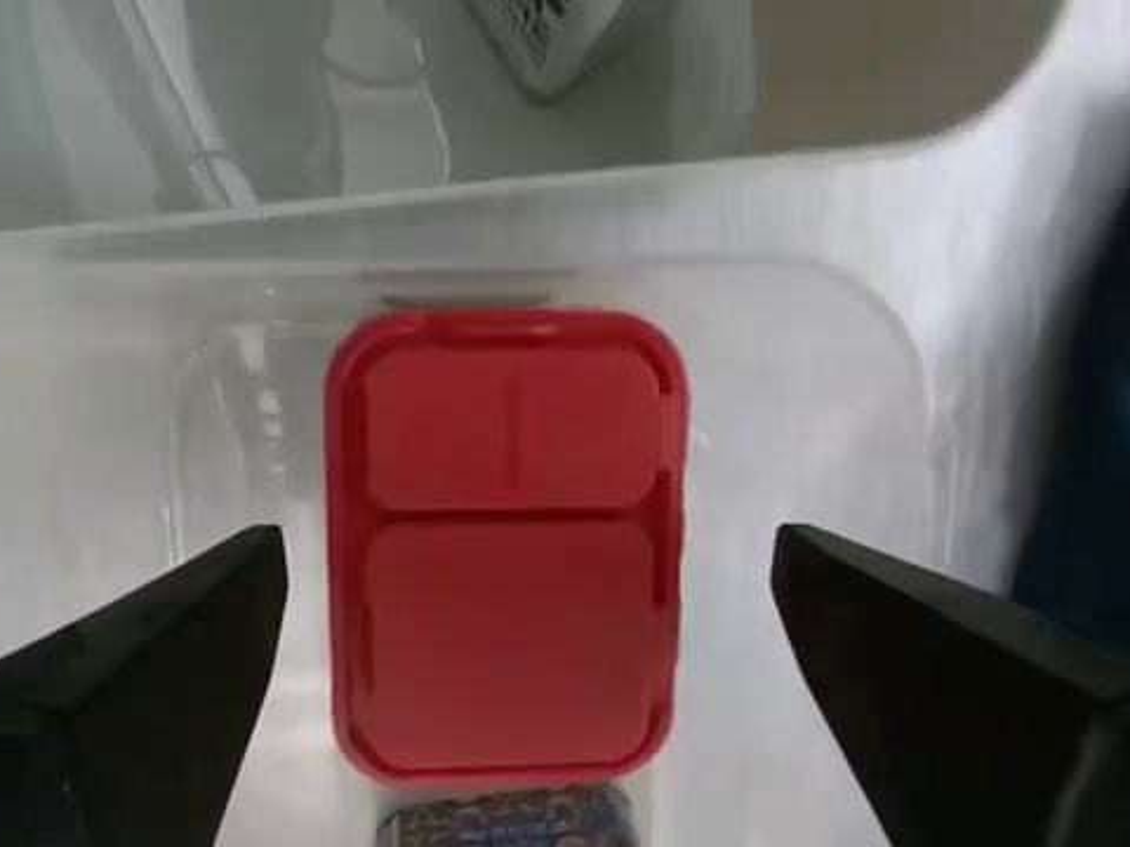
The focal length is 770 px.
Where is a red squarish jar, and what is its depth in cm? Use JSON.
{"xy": [507, 542], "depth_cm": 9.8}
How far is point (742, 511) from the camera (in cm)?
19.1
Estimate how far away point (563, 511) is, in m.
0.10
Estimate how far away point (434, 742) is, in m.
0.10
